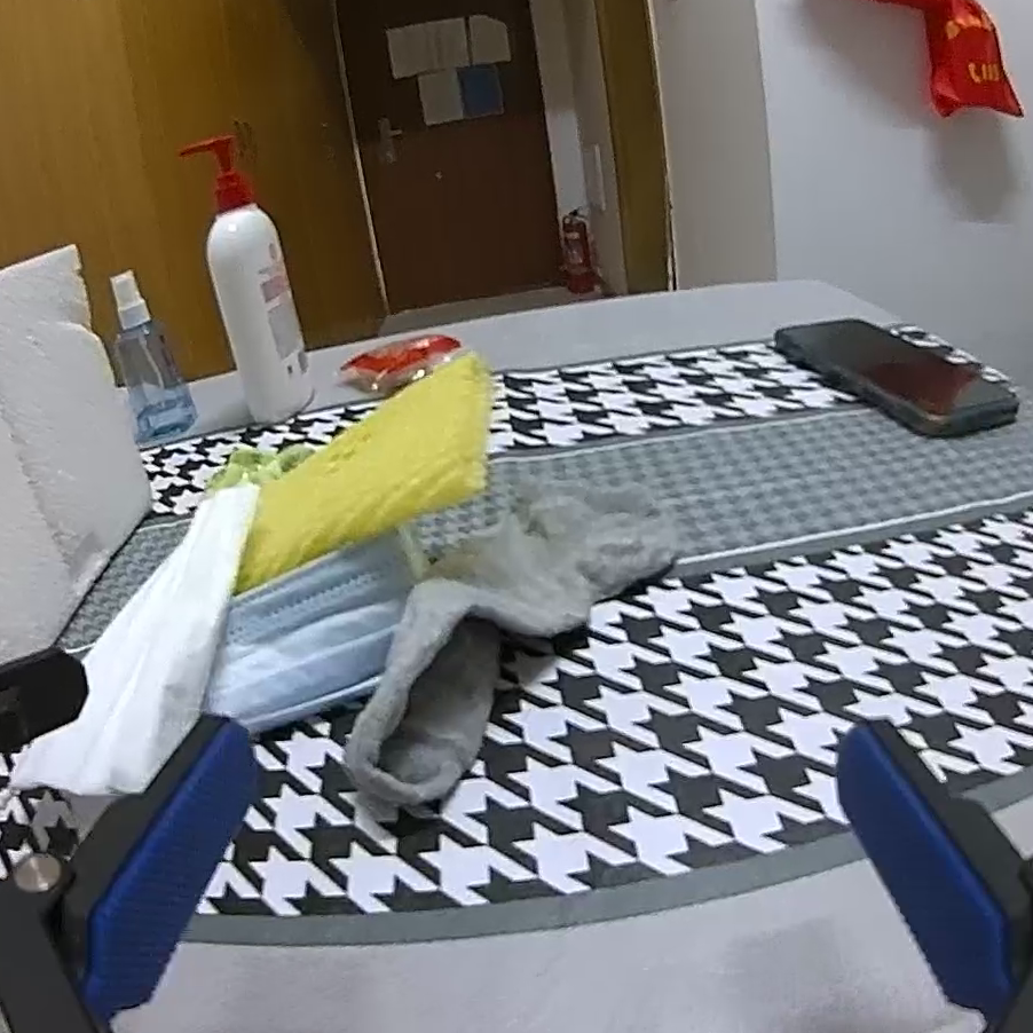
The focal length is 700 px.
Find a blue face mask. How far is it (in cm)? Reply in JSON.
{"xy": [304, 647], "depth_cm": 20.9}
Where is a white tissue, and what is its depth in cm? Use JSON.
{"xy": [151, 662], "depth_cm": 18.7}
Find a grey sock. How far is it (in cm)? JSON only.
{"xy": [558, 553], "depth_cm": 25.2}
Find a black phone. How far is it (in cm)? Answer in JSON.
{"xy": [921, 388], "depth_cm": 34.0}
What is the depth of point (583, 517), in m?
0.27
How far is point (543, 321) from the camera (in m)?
0.56
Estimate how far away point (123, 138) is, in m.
1.13
